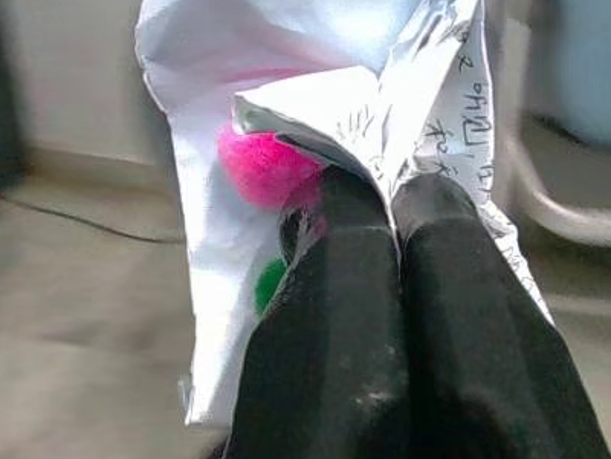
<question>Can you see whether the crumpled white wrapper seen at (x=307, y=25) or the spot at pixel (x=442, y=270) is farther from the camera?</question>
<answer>crumpled white wrapper seen at (x=307, y=25)</answer>
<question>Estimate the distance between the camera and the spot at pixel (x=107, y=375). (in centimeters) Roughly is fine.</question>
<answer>101</answer>
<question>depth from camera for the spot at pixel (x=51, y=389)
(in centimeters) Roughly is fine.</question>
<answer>99</answer>
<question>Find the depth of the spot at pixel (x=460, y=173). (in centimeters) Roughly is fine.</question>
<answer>11</answer>
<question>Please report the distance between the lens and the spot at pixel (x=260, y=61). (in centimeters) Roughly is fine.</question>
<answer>12</answer>
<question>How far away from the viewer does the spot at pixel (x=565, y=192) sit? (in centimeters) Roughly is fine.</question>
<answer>86</answer>
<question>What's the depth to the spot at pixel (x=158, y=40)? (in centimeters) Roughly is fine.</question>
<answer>12</answer>
